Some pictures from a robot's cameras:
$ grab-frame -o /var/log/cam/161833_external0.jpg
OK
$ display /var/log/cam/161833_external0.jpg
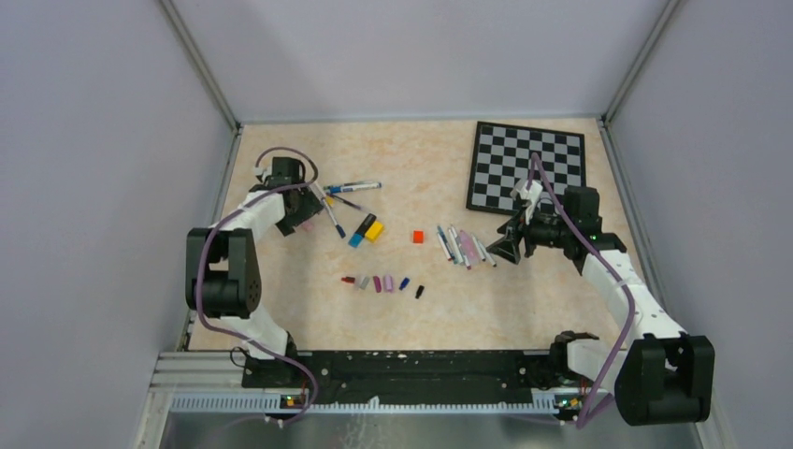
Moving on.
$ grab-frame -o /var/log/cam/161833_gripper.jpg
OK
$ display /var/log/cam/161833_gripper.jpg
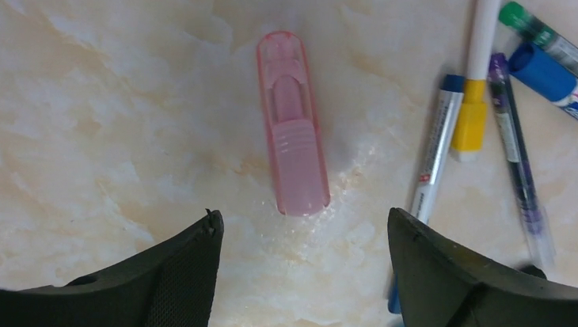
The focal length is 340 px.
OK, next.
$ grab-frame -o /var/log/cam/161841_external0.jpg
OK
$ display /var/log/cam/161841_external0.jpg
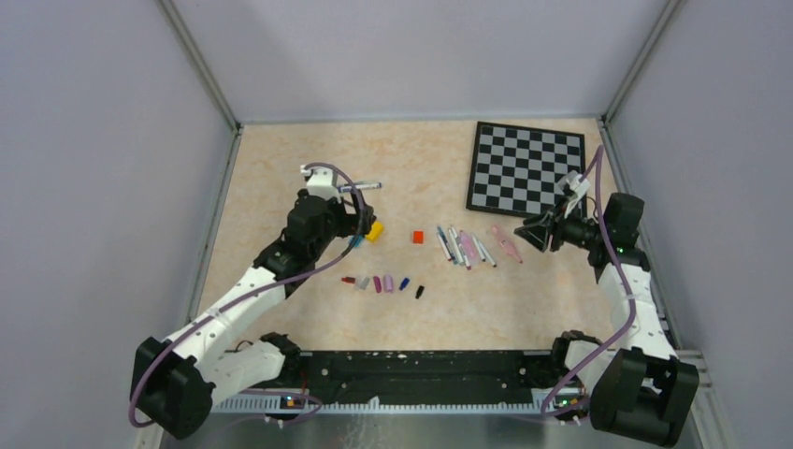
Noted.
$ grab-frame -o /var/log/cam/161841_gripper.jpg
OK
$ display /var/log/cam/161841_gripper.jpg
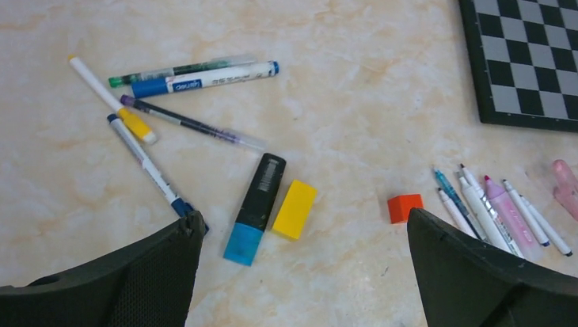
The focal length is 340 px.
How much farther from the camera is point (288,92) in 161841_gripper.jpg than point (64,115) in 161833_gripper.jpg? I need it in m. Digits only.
0.21
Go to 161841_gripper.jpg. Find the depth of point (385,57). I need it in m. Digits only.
0.41
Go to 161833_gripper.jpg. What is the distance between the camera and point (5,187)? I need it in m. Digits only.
0.16
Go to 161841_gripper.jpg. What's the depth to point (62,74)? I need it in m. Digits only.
0.33
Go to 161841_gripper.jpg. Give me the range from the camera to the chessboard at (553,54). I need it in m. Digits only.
0.44
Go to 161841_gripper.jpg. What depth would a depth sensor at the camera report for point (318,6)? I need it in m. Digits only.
0.41
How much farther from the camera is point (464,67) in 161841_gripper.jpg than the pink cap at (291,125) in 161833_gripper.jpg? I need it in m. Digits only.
0.27
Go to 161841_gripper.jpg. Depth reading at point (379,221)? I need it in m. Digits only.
0.34
